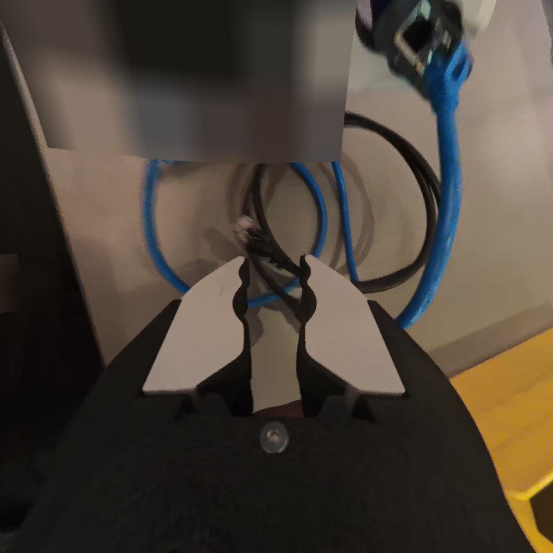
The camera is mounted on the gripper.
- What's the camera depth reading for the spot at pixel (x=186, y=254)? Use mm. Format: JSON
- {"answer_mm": 179}
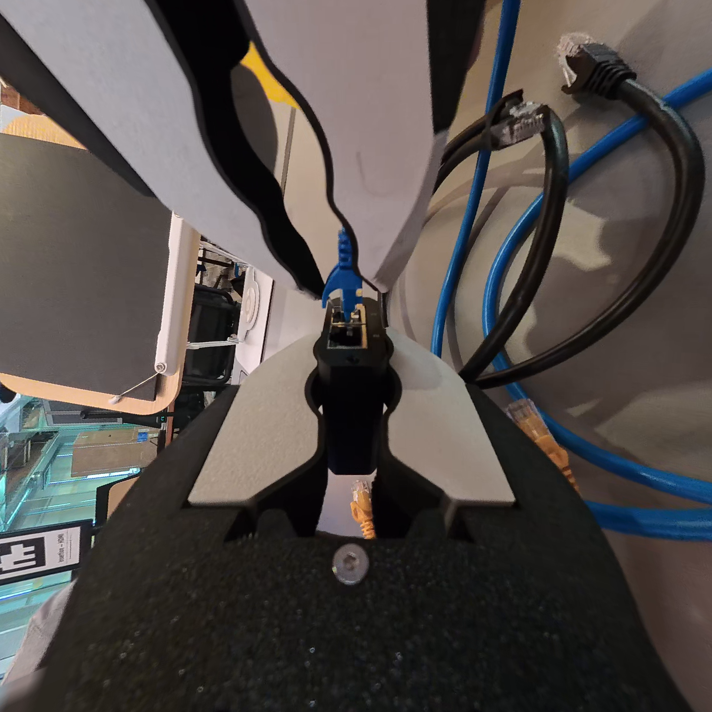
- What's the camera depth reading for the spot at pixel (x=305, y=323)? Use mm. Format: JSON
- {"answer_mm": 350}
